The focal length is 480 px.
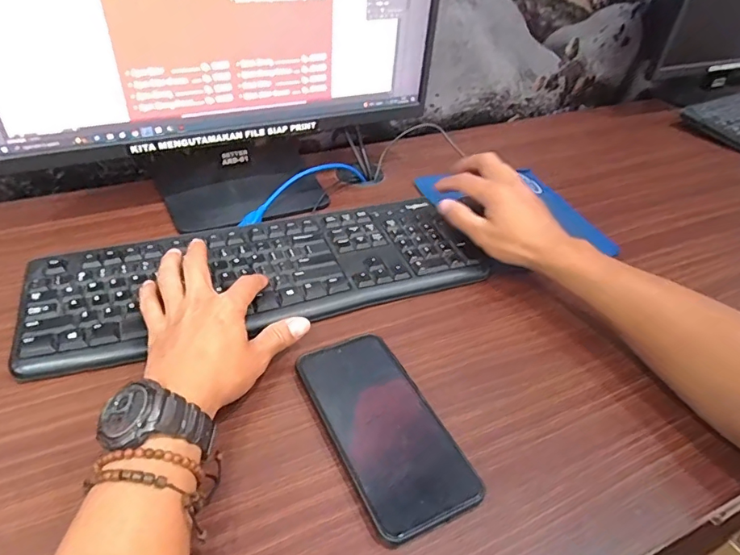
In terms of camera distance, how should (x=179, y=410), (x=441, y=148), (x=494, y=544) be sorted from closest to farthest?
1. (x=179, y=410)
2. (x=494, y=544)
3. (x=441, y=148)

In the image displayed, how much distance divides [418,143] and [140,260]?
1.442 feet

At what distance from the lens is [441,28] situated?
725mm

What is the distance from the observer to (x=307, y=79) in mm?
563

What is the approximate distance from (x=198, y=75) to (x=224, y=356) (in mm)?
327

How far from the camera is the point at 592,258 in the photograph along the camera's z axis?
1.454 feet

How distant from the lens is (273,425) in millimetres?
364

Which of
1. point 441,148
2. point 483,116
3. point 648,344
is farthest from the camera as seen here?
point 483,116

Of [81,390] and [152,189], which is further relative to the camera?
[152,189]

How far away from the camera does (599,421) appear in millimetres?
396

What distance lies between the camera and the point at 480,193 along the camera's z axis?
494 mm

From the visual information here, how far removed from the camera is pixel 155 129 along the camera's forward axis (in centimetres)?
51.3

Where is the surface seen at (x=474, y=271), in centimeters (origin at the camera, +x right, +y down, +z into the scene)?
(10.6, -0.6, 50.8)

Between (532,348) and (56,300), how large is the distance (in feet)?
1.410

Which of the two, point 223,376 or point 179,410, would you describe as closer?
point 179,410

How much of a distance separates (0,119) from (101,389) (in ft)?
0.936

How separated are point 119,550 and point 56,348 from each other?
0.217 meters

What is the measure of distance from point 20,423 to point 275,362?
0.194 metres

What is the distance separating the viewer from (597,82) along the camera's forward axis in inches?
37.95

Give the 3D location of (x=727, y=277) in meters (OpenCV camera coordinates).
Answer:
(0.409, 0.001, 0.583)

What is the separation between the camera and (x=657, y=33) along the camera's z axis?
0.972 metres

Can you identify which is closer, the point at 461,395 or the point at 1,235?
the point at 461,395

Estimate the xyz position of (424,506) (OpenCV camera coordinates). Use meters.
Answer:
(0.035, 0.150, 0.316)
